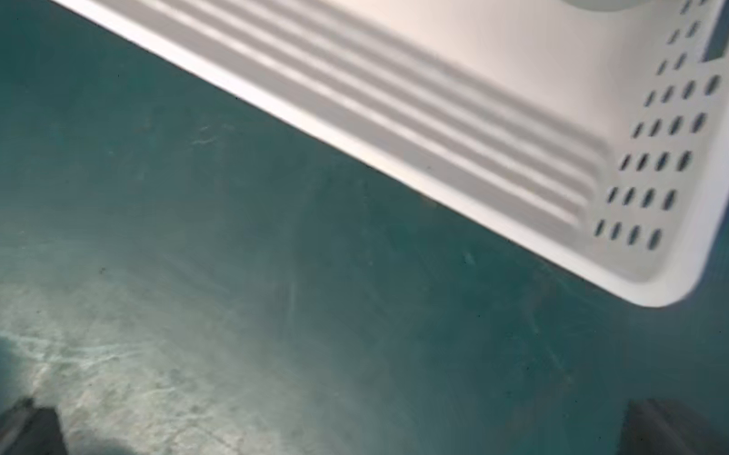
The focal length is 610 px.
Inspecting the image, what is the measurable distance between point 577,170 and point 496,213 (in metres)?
0.105

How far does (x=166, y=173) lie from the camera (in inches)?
11.84

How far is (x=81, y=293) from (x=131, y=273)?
0.084ft

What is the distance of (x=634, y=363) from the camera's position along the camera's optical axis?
31.3 centimetres

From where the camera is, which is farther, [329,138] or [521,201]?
[521,201]

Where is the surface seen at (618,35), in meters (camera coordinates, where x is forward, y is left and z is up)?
(0.306, -0.128, 0.092)

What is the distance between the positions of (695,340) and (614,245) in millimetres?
80

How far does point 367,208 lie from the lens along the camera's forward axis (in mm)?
305

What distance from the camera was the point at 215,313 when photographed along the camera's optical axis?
0.305 metres

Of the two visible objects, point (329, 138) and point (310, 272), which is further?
point (310, 272)

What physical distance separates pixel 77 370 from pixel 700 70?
0.308 meters

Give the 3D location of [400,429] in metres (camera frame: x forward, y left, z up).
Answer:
(0.310, -0.016, -0.085)

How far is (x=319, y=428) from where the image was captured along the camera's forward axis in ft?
1.013

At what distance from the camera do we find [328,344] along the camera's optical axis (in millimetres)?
307

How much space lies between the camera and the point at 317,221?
1.000ft

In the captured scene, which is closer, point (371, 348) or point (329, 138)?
point (329, 138)

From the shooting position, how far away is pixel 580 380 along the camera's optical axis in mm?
313

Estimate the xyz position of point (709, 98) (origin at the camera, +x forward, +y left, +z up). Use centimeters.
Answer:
(24.3, -13.5, 4.9)

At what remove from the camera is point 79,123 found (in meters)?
0.298

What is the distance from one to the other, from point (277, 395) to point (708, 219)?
197 millimetres

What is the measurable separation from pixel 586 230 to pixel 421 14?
12.6 cm
